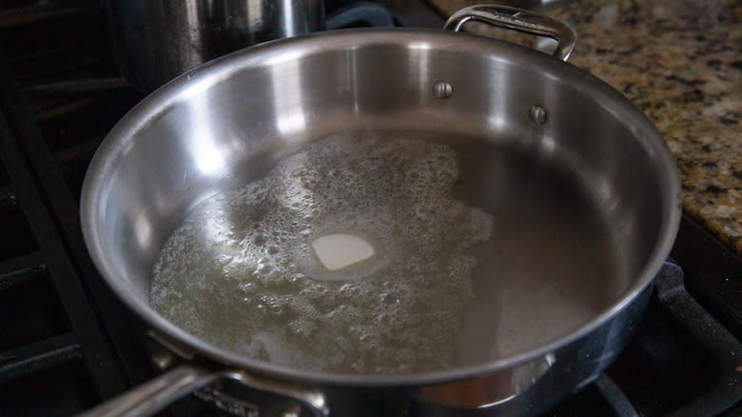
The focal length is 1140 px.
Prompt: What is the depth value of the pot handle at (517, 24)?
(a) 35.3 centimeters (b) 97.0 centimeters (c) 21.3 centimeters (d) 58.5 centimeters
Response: d

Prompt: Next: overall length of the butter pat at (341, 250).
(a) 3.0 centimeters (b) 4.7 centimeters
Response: a

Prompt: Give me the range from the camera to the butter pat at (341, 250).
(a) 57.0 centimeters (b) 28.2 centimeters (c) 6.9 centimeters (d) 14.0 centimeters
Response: a

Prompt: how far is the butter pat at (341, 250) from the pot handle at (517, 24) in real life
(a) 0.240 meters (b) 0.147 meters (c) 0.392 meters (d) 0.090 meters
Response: b

